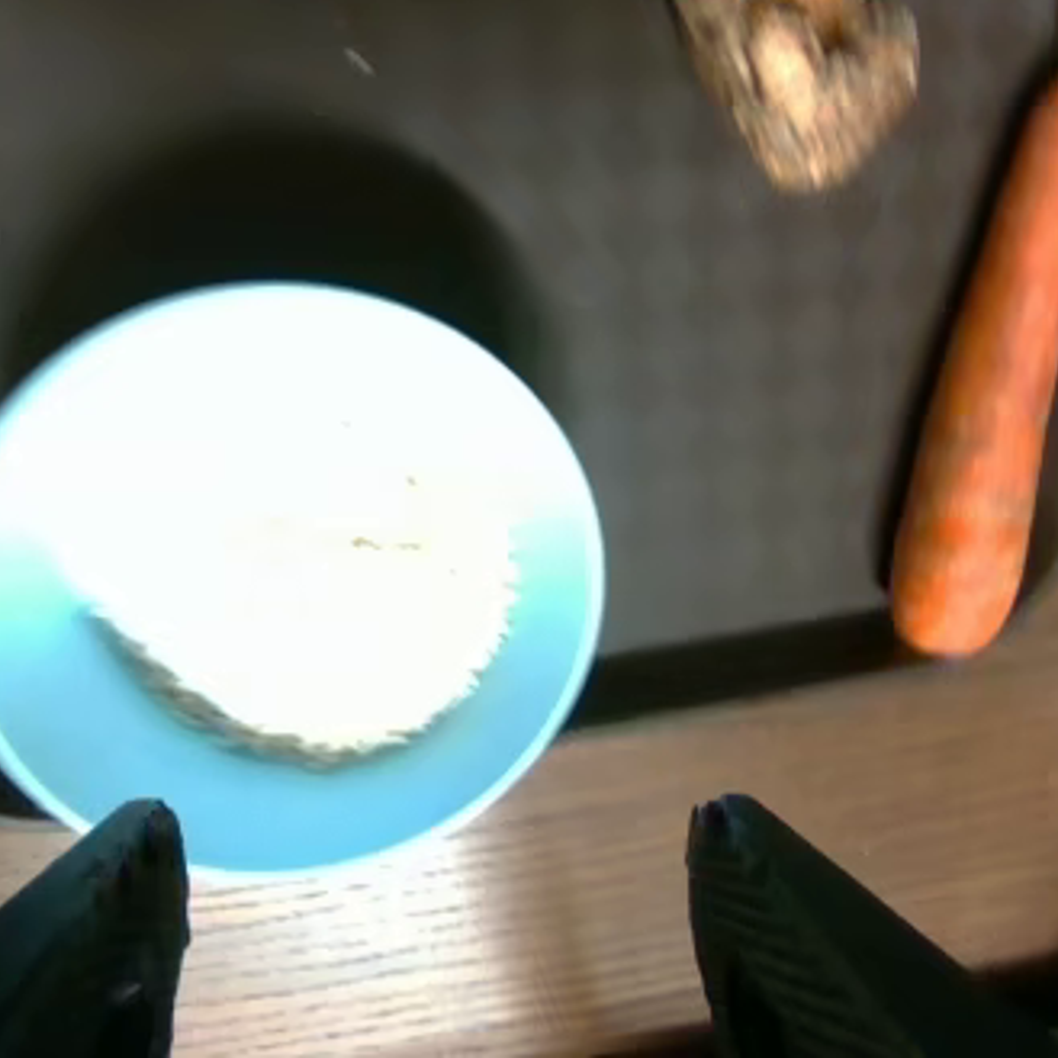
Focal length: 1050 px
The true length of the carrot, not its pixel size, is 5.2 inches.
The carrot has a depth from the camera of 9.5 inches.
